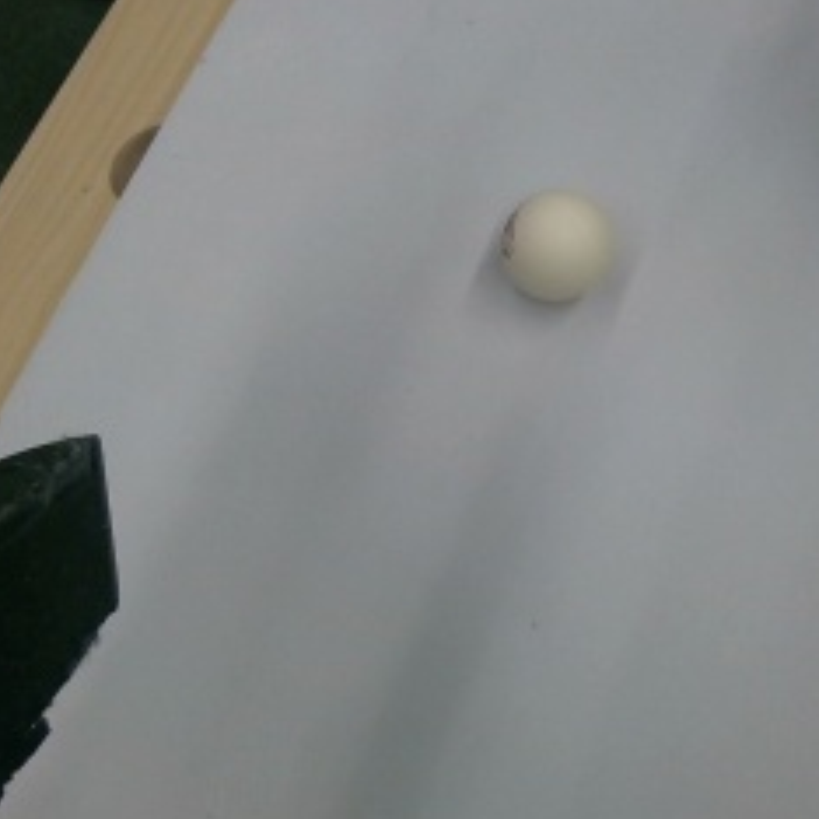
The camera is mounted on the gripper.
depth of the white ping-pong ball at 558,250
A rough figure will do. 27 centimeters
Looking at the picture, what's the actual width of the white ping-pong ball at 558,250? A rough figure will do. 4 centimeters
